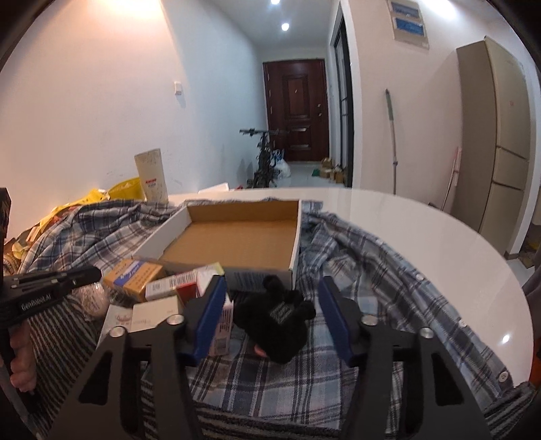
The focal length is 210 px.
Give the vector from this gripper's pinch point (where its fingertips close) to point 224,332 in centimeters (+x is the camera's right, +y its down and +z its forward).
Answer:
(-3.9, 5.4, 2.7)

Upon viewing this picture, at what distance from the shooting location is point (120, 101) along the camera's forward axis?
0.699m

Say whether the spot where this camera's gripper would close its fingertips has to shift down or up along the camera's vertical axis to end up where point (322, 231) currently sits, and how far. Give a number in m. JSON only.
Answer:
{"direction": "up", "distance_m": 0.028}

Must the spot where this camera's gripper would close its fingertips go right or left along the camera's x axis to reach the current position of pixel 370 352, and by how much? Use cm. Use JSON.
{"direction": "right", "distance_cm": 3.3}

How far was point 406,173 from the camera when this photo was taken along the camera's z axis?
1.300 metres

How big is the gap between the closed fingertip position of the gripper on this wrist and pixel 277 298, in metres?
0.055

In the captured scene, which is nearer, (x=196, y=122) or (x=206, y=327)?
(x=206, y=327)

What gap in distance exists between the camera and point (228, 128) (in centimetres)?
204.8

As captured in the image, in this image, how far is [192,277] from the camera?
0.196m

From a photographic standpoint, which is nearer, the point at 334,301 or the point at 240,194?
the point at 334,301

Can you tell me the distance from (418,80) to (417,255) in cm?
155.1

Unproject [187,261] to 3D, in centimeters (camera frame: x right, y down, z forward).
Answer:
(-12.9, 5.6, 30.6)

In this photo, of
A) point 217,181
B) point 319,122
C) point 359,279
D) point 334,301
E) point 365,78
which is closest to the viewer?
point 334,301

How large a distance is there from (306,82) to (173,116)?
10.546 ft

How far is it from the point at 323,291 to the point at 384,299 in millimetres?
150

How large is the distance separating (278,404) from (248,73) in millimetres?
3407

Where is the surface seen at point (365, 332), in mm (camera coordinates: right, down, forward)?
(37, 41, 66)

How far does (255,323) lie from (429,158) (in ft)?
5.709

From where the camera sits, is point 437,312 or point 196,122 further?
point 196,122

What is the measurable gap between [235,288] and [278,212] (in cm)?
18.0

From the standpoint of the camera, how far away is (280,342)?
0.150 meters

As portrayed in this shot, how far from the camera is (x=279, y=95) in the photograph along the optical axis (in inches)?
136.73

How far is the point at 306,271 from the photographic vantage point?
0.798ft

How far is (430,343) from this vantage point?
0.166 feet

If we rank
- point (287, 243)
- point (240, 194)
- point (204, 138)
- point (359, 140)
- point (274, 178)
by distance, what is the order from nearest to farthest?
point (287, 243) → point (240, 194) → point (359, 140) → point (204, 138) → point (274, 178)

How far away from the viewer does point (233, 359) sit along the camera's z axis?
154 millimetres

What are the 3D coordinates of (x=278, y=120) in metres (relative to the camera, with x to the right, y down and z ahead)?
(0.175, -2.089, 3.735)
